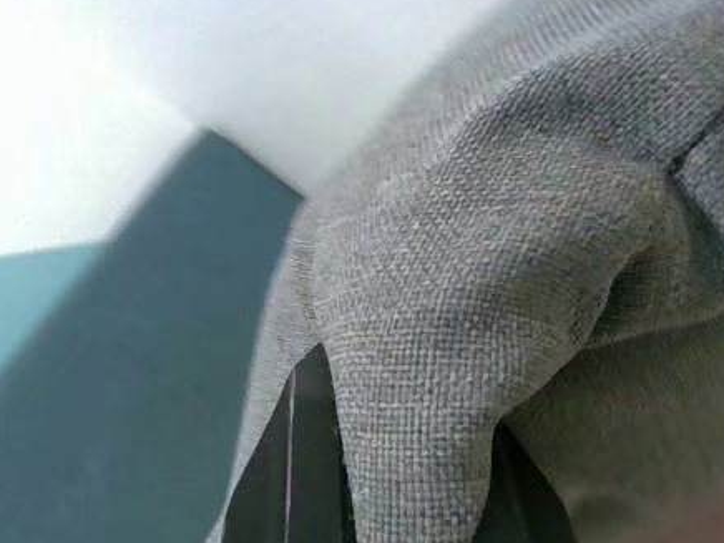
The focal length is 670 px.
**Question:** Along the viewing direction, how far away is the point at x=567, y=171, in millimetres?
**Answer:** Approx. 76mm.

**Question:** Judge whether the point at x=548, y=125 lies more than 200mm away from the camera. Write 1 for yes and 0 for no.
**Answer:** 0

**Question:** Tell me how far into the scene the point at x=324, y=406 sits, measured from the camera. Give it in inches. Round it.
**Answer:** Approx. 3in.

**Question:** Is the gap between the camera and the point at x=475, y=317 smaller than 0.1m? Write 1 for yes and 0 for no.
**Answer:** 1

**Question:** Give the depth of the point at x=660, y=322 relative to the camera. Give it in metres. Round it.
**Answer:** Approx. 0.09m.

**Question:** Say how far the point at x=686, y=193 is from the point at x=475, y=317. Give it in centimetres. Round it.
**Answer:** Approx. 3cm.

